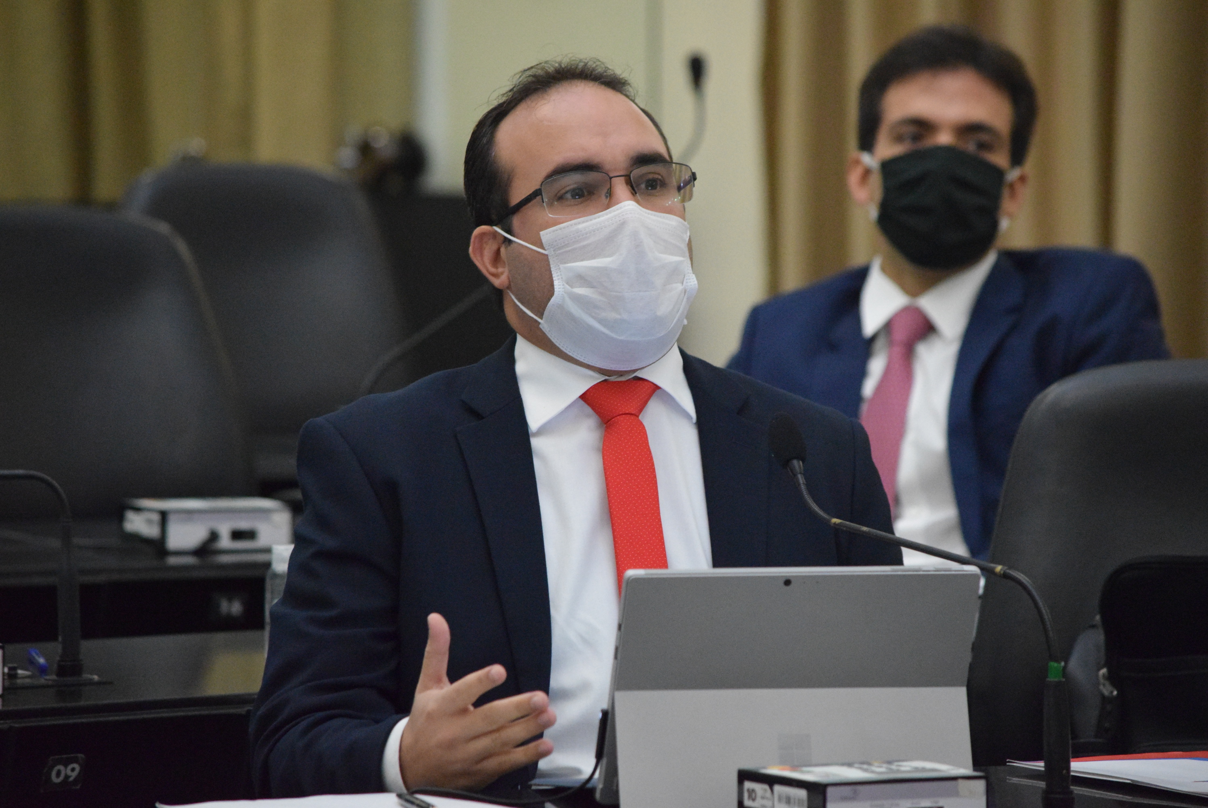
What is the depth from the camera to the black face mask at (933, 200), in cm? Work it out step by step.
Edge pixels: (878, 207), (1000, 207)
True size across the view ≈ 12.1 cm
Size in pixels = 1000 - 878 = 122 px
Focal length ≈ 8530 px
Depth = focal length * true size / size in pixels = 8530 * 12.1 / 122 = 846.0 cm
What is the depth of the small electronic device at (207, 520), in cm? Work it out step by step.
Edge pixels: (122, 525), (291, 522)
True size across the view ≈ 17.5 cm
Size in pixels = sqrt((291 - 122)^2 + (525 - 522)^2) = 169 px
Depth = focal length * true size / size in pixels = 8530 * 17.5 / 169 = 883.3 cm
